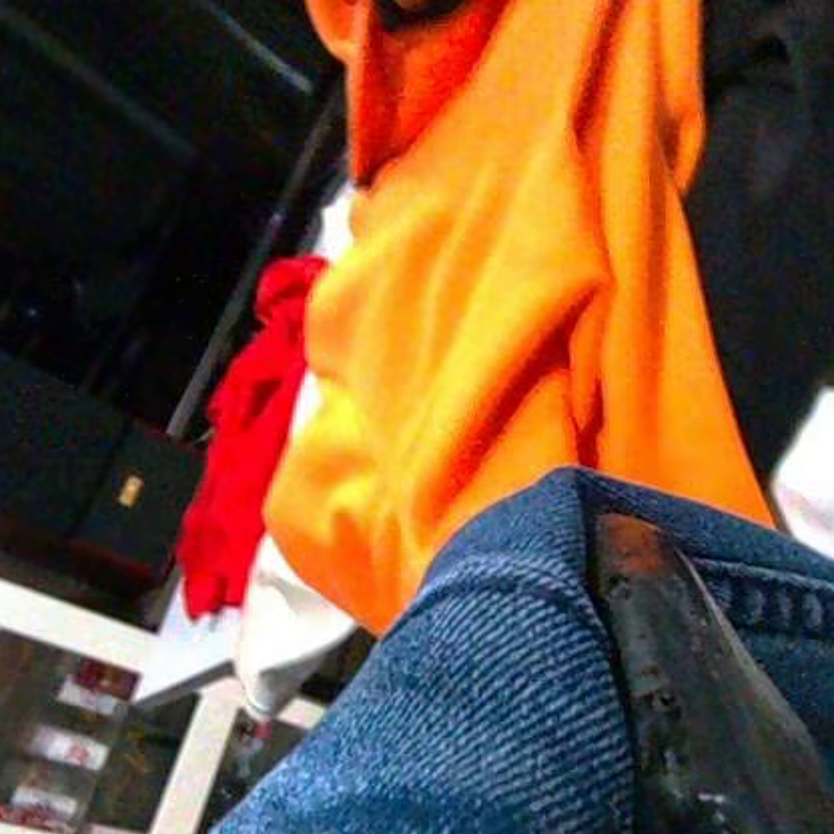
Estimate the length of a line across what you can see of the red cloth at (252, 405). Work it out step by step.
True size ~ 29.9 cm
Edges: (200, 614), (289, 258)
Size in the image = sqrt((289 - 200)**2 + (614 - 258)**2) = 367 px
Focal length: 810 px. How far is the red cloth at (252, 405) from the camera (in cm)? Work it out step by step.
Depth = focal length * true size / size in the image = 810 * 29.9 / 367 = 66.0 cm
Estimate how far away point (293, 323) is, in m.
0.643
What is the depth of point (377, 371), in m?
0.287
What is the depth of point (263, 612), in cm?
48.8
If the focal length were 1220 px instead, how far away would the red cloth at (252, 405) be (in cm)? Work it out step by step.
Depth = focal length * true size / size in the image = 1220 * 29.9 / 367 = 99.4 cm
